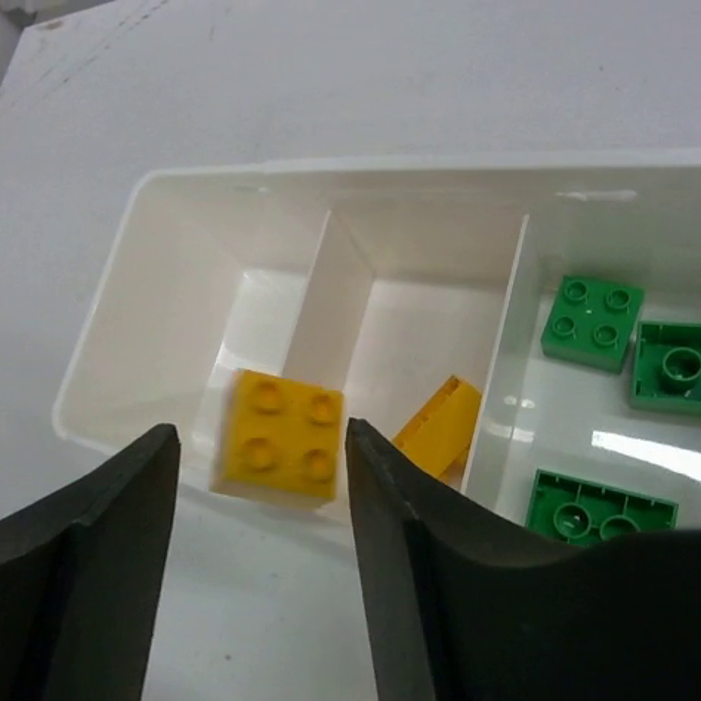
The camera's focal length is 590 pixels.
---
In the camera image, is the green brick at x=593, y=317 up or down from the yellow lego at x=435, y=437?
Up
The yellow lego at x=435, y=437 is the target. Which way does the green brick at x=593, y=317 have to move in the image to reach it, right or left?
Left
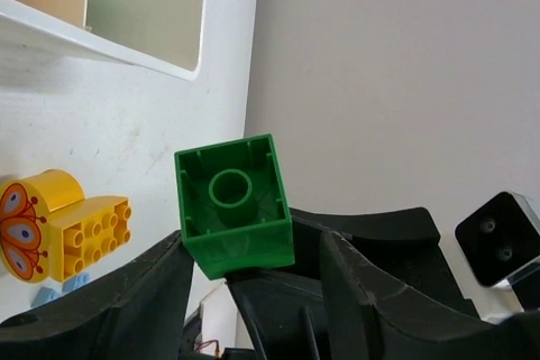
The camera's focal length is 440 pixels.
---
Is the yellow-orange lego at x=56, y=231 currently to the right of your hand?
No
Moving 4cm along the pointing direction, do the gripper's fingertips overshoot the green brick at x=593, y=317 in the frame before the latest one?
No
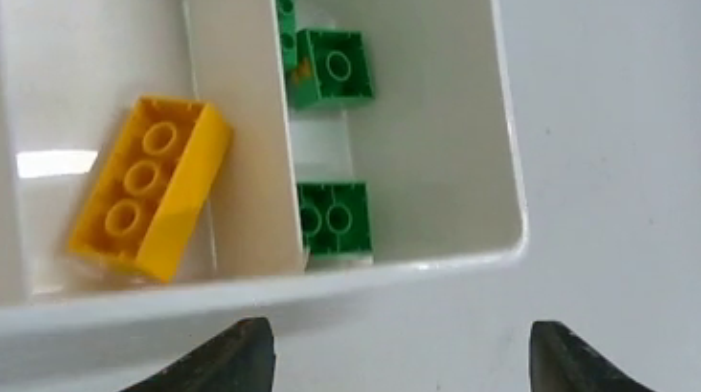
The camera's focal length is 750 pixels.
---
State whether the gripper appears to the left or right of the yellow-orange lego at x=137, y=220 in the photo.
Right
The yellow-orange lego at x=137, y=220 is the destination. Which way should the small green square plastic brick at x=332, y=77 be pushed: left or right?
Left
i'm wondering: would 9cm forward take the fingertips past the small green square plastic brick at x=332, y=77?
No
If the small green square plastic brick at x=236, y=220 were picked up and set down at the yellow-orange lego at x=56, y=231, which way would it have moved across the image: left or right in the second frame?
Left
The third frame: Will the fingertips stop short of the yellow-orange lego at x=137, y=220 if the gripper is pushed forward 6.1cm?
Yes
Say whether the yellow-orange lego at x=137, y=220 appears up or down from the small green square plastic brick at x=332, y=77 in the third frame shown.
Down
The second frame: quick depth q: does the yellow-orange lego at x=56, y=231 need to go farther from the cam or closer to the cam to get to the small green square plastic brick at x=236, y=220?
Closer
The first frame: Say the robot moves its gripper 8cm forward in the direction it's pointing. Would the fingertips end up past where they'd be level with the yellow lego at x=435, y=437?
Yes
